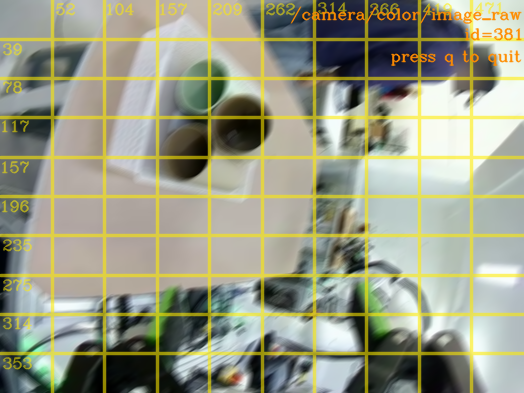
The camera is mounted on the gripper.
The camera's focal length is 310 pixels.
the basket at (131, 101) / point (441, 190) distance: 4.69 m
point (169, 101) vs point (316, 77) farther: Point (316, 77)
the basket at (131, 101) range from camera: 0.38 m
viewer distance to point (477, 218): 3.48 m
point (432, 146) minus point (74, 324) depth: 3.49 m
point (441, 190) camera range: 4.06 m
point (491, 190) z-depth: 3.26 m
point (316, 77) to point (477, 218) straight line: 3.59 m
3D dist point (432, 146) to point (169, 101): 4.44 m
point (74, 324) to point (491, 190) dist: 4.43 m
